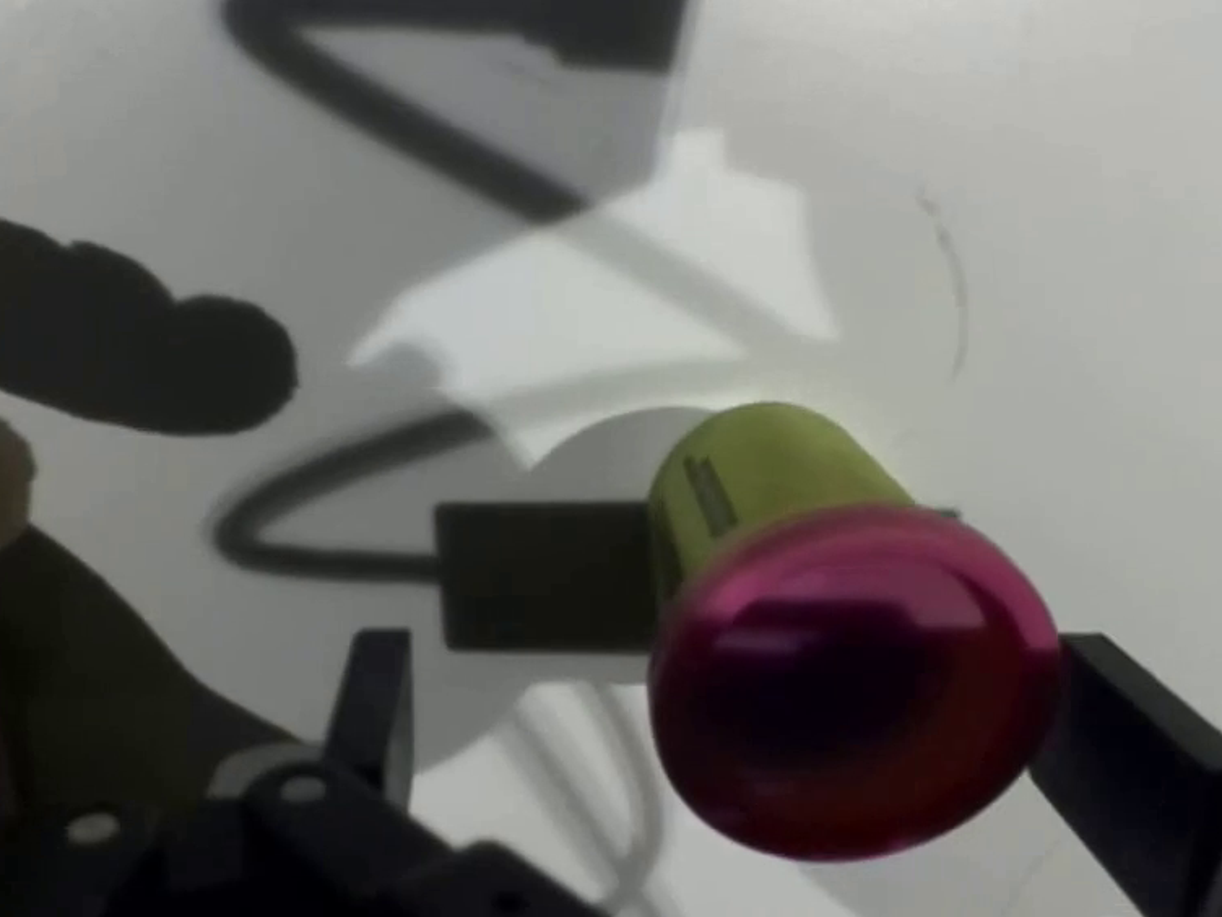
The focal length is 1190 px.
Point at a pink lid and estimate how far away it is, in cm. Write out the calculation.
Pixel: (855, 680)
Opposite edges: (670, 774), (1035, 592)
Size in the image = √((1035 - 670)² + (774 - 592)²) = 408 px
True size ≈ 5.0 cm
Distance from the camera = focal length · true size / size in the image = 1190 · 5.0 / 408 = 14.6 cm
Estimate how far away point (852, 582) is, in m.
0.142
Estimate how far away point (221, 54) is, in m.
0.165
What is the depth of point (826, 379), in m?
0.190
